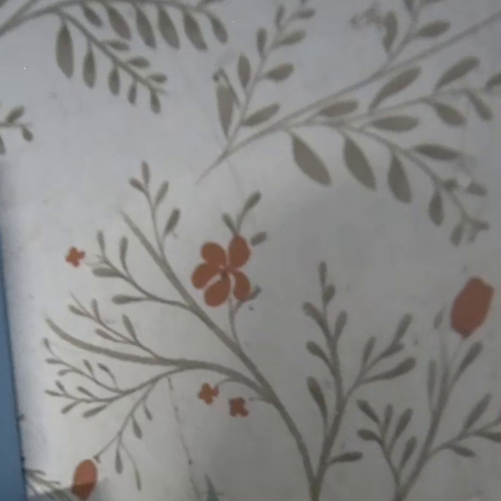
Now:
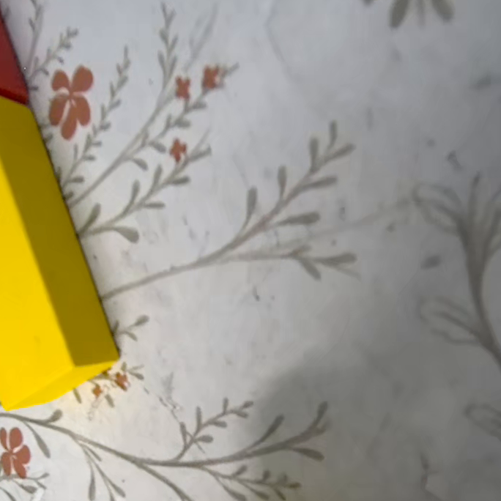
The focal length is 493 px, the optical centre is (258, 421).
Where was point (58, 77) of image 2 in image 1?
out of view
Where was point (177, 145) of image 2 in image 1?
out of view
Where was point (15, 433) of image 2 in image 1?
out of view
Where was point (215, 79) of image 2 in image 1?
out of view
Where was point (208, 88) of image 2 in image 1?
out of view
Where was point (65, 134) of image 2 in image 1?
out of view
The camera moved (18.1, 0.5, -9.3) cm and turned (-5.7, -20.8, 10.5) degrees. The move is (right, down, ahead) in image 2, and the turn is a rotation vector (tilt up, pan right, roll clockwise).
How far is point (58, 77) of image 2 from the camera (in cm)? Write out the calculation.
Match in image 1: out of view, so can't triangulate
Estimated depth ≈ 11.1 cm
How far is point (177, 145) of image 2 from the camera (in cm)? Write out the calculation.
Match in image 1: out of view, so can't triangulate
Estimated depth ≈ 10.0 cm
